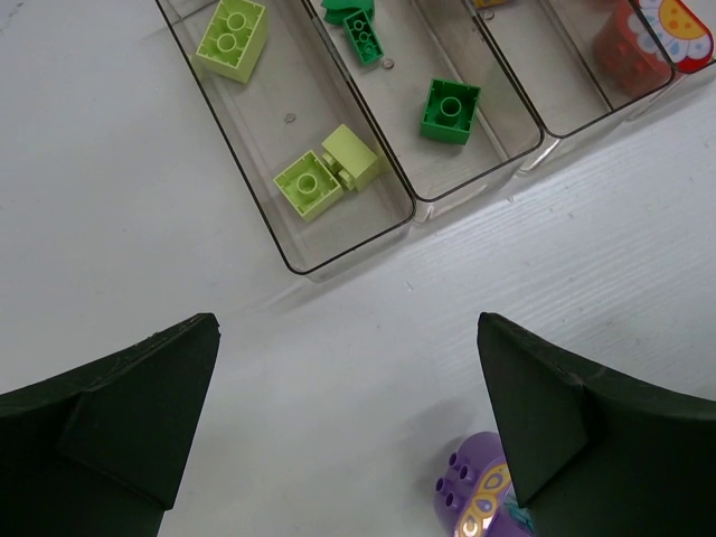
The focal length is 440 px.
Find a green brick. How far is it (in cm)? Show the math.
Pixel: (451, 106)
Edges: (443, 141), (457, 82)
Size in pixels = √((457 - 443)² + (141 - 82)²) = 61 px
Actual size ≈ 3.7 cm
Depth = focal length · actual size / size in pixels = 440 · 3.7 / 61 = 26.7 cm
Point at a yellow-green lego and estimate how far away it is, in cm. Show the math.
Pixel: (232, 44)
Edges: (209, 25), (262, 49)
Size in pixels = √((262 - 209)² + (49 - 25)²) = 58 px
Actual size ≈ 3.7 cm
Depth = focal length · actual size / size in pixels = 440 · 3.7 / 58 = 28.1 cm
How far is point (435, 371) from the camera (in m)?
0.28
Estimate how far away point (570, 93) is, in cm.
29.6
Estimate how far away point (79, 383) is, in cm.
8.7
